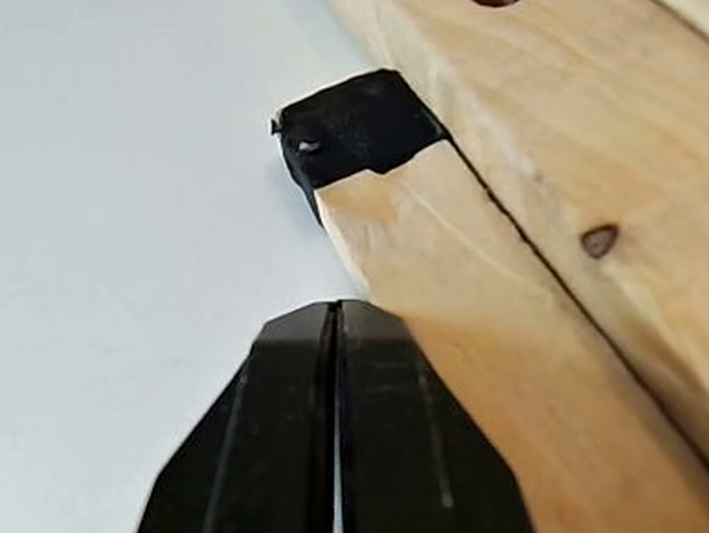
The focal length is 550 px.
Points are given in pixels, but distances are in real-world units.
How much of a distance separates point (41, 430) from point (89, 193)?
2.26 inches

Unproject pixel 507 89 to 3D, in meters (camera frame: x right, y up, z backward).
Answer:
(0.028, 0.032, -0.103)

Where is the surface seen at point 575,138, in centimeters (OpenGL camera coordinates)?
(3.7, 2.1, -9.6)

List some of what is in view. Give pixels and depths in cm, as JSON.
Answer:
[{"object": "black end cap", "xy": [359, 131], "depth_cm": 11.4}]

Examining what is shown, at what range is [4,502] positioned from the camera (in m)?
0.096

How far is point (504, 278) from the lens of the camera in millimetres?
95

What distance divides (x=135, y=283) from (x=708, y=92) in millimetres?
114

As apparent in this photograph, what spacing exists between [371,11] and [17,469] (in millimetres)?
119

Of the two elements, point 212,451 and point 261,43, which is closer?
point 212,451

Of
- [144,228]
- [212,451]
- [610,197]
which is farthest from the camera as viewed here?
[144,228]

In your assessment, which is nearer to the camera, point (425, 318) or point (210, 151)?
point (425, 318)

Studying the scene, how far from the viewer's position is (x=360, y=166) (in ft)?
0.359

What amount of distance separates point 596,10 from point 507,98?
0.030 meters

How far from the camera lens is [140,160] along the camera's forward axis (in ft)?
0.447

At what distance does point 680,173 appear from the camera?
0.090 meters

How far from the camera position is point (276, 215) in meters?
0.125

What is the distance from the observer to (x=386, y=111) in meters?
0.116

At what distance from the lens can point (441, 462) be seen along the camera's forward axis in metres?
0.062
